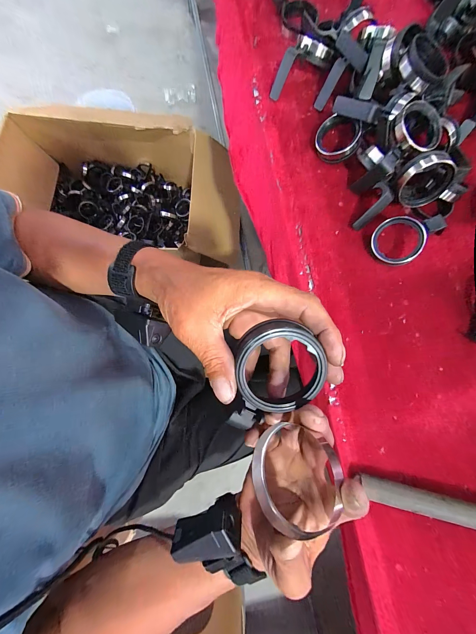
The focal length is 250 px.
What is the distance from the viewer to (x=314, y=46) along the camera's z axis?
453mm

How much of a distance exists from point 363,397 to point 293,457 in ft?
0.657

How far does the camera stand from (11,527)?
0.171 m

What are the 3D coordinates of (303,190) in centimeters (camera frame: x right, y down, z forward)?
(11.2, -21.8, 42.9)

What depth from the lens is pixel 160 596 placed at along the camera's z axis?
0.820 feet

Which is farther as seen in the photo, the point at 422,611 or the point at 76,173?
the point at 76,173

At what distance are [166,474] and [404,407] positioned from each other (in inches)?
15.62

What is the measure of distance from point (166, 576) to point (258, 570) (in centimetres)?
9.6

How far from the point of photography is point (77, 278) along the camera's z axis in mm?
276

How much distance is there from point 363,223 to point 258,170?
0.221m

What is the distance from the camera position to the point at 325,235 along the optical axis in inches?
16.59

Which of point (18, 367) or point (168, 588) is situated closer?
point (18, 367)

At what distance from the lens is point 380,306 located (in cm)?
40.2

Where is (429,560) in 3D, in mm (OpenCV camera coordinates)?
(261, 332, 339)

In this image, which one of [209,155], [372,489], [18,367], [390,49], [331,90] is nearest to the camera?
[18,367]

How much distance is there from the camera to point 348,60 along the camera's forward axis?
0.437m

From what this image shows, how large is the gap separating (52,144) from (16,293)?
1143mm

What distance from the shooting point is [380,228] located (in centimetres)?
39.8

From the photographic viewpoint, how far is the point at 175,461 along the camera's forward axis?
424mm

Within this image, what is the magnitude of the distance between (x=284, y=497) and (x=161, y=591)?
6.37 inches

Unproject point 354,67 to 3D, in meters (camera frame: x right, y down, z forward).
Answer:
(0.205, -0.440, 0.439)

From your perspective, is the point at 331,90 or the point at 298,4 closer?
the point at 331,90

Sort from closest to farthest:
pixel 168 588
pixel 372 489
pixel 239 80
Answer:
pixel 168 588 → pixel 372 489 → pixel 239 80
